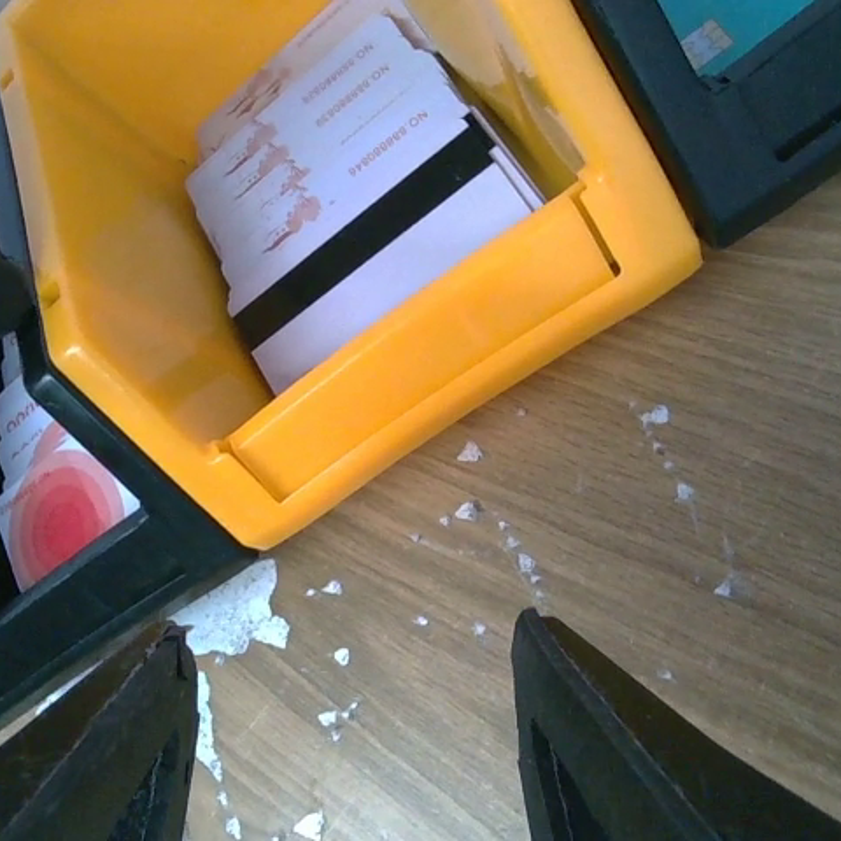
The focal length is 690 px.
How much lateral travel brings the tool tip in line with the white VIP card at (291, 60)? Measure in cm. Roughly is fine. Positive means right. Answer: -2
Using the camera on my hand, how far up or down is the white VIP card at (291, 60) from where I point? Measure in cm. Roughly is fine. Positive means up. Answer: +8
